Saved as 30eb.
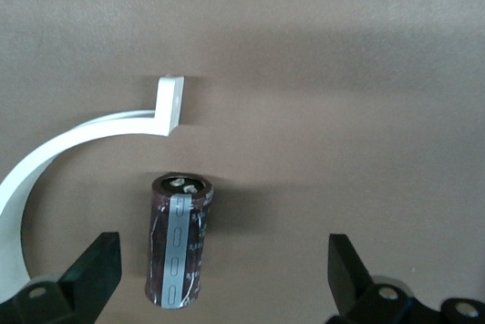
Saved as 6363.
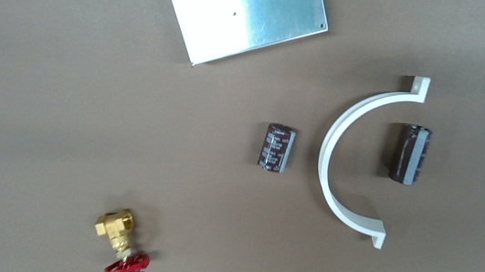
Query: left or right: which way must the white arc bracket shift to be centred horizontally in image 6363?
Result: left
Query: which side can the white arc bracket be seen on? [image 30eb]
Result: left
